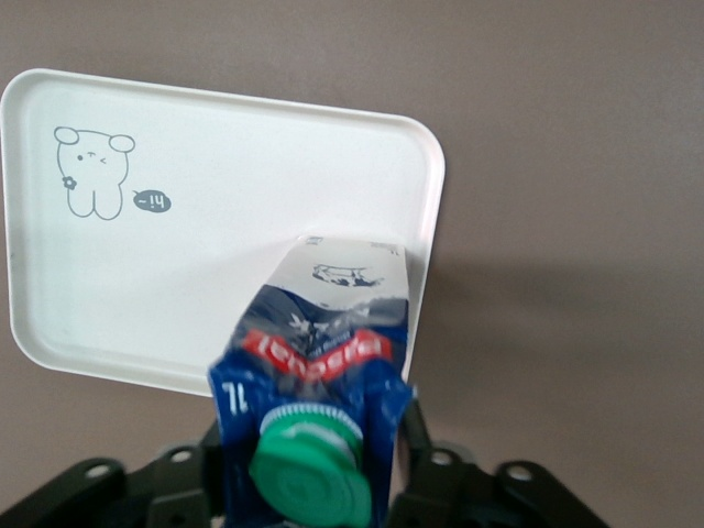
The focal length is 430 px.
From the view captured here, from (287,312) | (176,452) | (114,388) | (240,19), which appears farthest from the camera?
(114,388)

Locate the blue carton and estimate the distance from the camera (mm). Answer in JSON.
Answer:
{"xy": [319, 353], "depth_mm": 125}

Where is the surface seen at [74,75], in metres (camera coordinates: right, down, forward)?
(-0.195, -0.133, 0.294)

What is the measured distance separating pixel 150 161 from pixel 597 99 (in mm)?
308

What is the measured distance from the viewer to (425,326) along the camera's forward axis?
0.314 metres

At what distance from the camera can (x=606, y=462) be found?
32.4 cm

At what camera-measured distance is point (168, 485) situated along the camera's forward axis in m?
0.104

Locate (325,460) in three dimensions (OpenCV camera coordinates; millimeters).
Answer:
(-7, 47, 102)

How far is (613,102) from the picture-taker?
274 mm

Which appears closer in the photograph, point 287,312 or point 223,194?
point 287,312

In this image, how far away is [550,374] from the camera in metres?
0.314

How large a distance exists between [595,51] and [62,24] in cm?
35.8

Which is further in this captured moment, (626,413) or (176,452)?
(626,413)

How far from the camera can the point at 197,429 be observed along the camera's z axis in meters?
0.348

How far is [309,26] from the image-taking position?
11.01 inches

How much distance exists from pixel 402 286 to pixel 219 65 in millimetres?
212

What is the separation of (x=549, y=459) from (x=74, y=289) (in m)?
0.393

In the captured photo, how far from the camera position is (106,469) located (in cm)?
10.9
